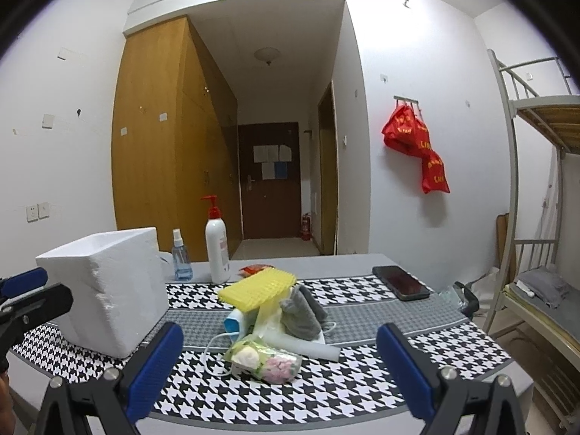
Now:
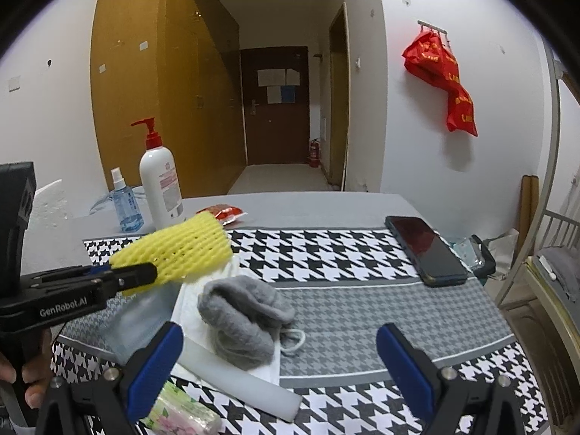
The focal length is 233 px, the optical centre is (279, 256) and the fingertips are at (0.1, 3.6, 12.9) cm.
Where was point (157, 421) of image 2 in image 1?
[266, 362]
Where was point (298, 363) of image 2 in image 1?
[333, 338]
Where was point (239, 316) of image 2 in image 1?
[308, 304]
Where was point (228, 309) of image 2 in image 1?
[304, 299]
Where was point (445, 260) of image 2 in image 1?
[414, 285]
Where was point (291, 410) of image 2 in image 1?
[336, 356]
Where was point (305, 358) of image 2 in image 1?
[336, 336]
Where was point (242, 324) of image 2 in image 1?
[309, 308]
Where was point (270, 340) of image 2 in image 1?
[318, 323]
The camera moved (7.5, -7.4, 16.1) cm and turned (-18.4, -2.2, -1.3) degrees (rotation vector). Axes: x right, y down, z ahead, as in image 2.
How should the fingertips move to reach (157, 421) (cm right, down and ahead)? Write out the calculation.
Match in image 1: (266, 362)
Lens distortion: too large to triangulate
Depth ≈ 11.1 cm
Right of the camera ≈ -8.2 cm
Down from the camera ≈ 11.1 cm
Offset = (right, down, depth) - fingertips = (-8.2, 11.1, 11.1) - (0.1, 3.6, 12.9) = (-8.3, 7.5, -1.8) cm
Is that point where the fingertips would close? no
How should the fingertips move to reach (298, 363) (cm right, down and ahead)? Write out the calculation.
Match in image 1: (333, 338)
Lens distortion: small
With the camera's turn undone = (333, 338) rotated by (18.4, 2.2, 1.3) degrees = (338, 262)
Shift in y = 262 - 363 = -101 px
Pixels from centre = 262 - 256 = 6 px
Depth = (focal length · move down - pixels from centre · move ahead) / shift = (233 · (-7.4) - 6 · 16.1) / (-101) = (-1724.2 - 96.6) / (-101) = -1820.8 / (-101) = 18.0 cm
Right of the camera ≈ 1.6 cm
Down from the camera ≈ 8.9 cm
Offset = (right, down, depth) - fingertips = (1.6, 8.9, 18.0) - (0.1, 3.6, 12.9) = (1.5, 5.3, 5.1) cm
Is that point where the fingertips would close? no
